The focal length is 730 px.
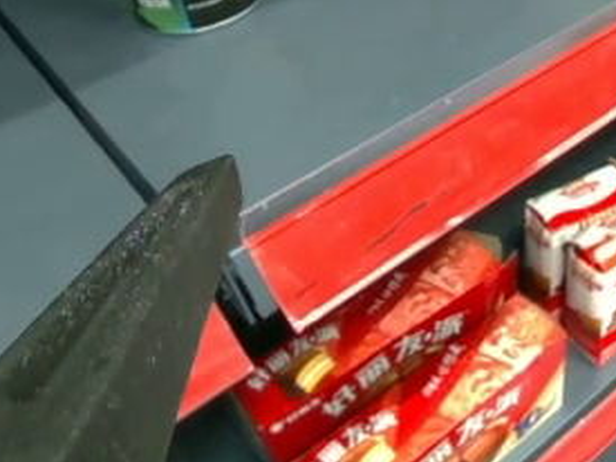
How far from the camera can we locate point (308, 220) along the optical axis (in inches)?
11.03

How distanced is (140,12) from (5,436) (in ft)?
1.000

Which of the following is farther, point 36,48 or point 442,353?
point 442,353

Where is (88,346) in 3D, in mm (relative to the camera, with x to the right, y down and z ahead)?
(-24, 13, 90)

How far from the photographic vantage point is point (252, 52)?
0.343m

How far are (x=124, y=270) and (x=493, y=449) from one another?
0.538m

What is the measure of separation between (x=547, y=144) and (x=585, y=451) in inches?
15.48

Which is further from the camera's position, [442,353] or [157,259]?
[442,353]

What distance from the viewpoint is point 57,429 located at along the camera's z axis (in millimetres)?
81

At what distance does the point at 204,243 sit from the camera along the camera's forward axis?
11.6cm

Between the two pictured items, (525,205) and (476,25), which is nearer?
(476,25)

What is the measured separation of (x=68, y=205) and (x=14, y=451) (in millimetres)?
224

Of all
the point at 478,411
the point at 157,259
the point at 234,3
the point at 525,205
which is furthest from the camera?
the point at 525,205

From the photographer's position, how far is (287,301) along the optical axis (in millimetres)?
280

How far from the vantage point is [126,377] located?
0.091m

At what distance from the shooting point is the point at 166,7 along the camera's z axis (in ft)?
1.152

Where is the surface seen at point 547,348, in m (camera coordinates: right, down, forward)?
(0.181, 0.091, 0.546)

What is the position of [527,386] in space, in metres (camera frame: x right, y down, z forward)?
(0.168, 0.121, 0.556)

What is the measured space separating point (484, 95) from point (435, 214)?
0.054m

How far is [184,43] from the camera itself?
0.359 meters

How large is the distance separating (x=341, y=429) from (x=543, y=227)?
0.230m

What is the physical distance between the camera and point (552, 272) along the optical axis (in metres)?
0.624

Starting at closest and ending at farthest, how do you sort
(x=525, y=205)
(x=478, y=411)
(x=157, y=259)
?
(x=157, y=259)
(x=478, y=411)
(x=525, y=205)
